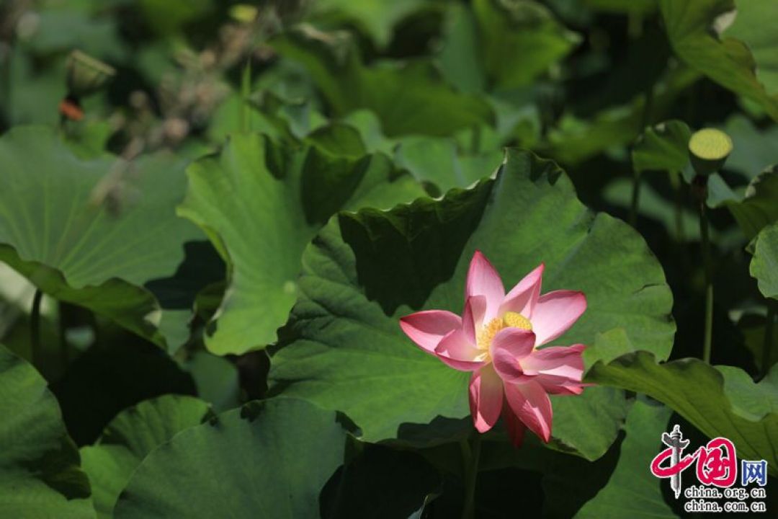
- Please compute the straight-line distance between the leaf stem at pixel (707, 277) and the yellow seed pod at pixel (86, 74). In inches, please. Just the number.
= 38.2
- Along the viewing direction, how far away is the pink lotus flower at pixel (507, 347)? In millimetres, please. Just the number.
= 1848
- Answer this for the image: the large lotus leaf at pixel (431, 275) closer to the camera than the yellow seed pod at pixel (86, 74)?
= yes
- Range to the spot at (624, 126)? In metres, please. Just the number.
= 2.843
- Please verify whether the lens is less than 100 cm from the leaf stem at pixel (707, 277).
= no
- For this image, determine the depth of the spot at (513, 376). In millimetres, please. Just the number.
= 1841
